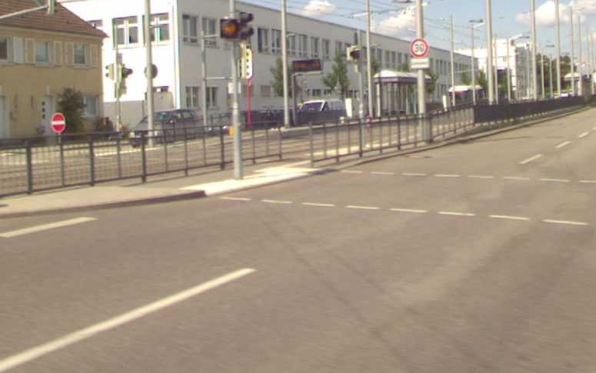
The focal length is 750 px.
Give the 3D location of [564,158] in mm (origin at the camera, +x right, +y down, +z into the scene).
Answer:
(6871, -703, 19679)

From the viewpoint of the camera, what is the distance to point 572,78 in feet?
216

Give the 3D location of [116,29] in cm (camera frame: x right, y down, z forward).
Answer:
(-1384, -1143, 5625)

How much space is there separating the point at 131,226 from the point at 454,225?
3921 mm

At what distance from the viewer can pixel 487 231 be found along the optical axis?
29.5 ft

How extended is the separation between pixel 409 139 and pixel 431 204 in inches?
435

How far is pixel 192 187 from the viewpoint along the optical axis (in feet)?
44.0

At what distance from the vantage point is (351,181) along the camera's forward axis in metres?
14.8

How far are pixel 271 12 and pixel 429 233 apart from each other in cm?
6092

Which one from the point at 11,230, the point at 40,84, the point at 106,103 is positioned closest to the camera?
the point at 11,230

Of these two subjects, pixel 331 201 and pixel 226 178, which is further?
pixel 226 178

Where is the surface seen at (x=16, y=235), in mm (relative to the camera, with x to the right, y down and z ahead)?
(-3090, 511, 8341)

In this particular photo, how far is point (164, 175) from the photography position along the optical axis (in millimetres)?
16373

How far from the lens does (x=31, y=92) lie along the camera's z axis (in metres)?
40.0

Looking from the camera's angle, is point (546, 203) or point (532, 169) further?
point (532, 169)

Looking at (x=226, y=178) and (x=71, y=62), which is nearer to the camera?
(x=226, y=178)

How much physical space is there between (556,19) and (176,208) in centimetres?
5056

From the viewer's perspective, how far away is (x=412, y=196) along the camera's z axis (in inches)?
485

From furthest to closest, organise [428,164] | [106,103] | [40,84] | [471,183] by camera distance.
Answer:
[106,103]
[40,84]
[428,164]
[471,183]

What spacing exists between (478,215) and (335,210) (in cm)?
194

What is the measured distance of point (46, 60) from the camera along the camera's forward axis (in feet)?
136

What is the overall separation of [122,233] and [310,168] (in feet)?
27.9

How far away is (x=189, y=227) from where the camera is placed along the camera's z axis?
30.0ft
